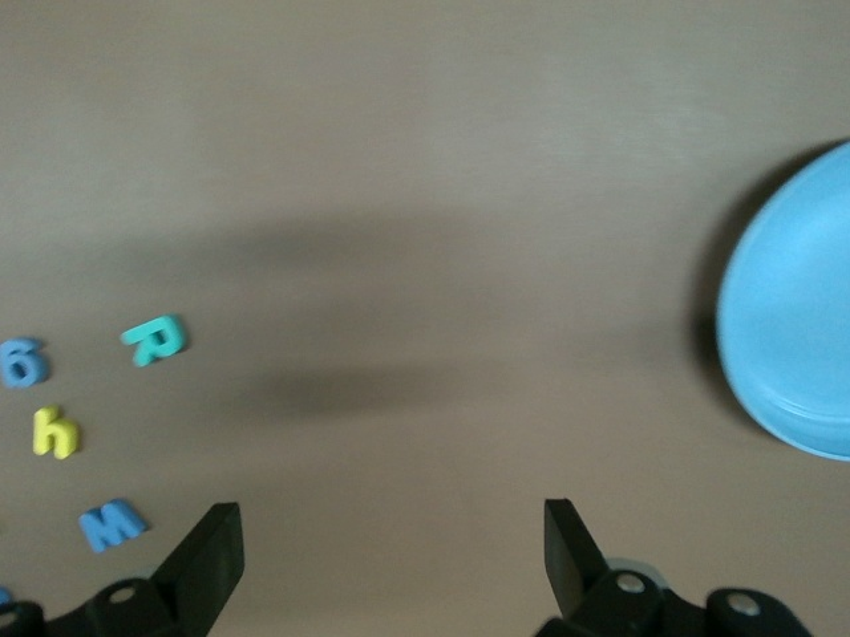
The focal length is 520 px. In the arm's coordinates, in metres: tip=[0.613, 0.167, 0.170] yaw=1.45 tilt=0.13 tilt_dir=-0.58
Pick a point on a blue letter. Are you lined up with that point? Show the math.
Blue letter: at (110, 524)
Where the gripper would land: (423, 351)
Error right in the picture ~ -0.225 m
Error up in the picture ~ -0.128 m
Picture right, in the arm's axes = (cos(yaw), sin(yaw)) = (cos(1.45), sin(1.45)) = (0.121, 0.993)
Picture up, in the arm's axes = (-sin(yaw), cos(yaw)) = (-0.993, 0.121)
Move = error right * picture right + error up * picture up = -0.225 * (0.121, 0.993) + (-0.128) * (-0.993, 0.121) = (0.100, -0.239) m
Goal = tip + move = (0.613, 0.167) + (0.100, -0.239) = (0.713, -0.072) m
Distance to move = sqrt(0.100**2 + (-0.239)**2) = 0.259 m
Lined up (within 0.02 m)? 0.259 >= 0.02, so no
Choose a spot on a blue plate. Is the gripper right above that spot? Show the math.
Blue plate: at (784, 312)
Where the gripper would land: (423, 351)
Error right in the picture ~ 0.222 m
Error up in the picture ~ 0.027 m
Picture right, in the arm's axes = (cos(yaw), sin(yaw)) = (cos(1.45), sin(1.45)) = (0.121, 0.993)
Picture up, in the arm's axes = (-sin(yaw), cos(yaw)) = (-0.993, 0.121)
Move = error right * picture right + error up * picture up = 0.222 * (0.121, 0.993) + 0.027 * (-0.993, 0.121) = (0.000, 0.224) m
Goal = tip + move = (0.613, 0.167) + (0.000, 0.224) = (0.613, 0.391) m
Distance to move = sqrt(0.000**2 + 0.224**2) = 0.224 m
Lined up (within 0.02 m)? 0.224 >= 0.02, so no
